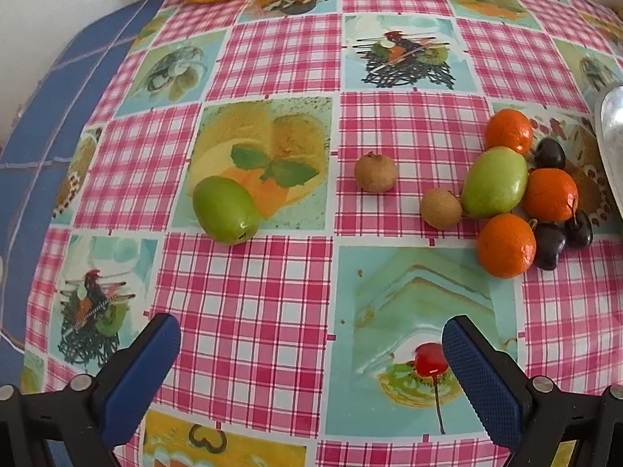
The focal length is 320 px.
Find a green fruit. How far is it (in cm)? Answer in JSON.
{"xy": [224, 207], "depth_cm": 18.4}
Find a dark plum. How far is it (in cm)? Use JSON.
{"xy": [550, 154], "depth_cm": 17.4}
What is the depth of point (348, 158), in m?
0.219
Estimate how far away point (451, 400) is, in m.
0.147
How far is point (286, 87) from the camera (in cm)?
25.4
